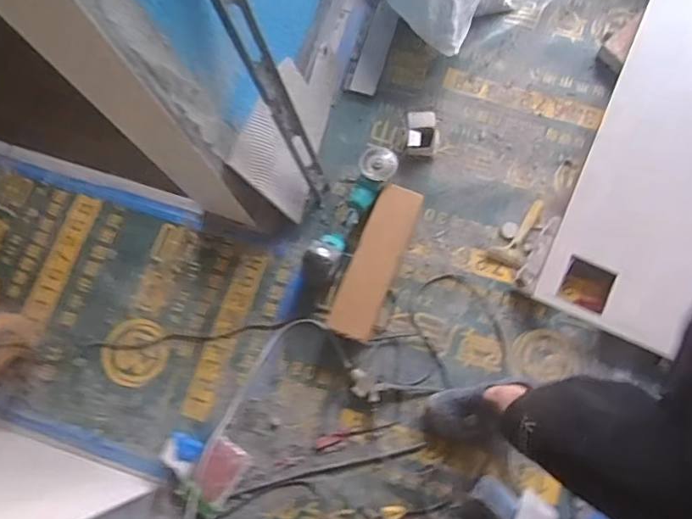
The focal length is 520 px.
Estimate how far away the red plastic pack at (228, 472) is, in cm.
125.5
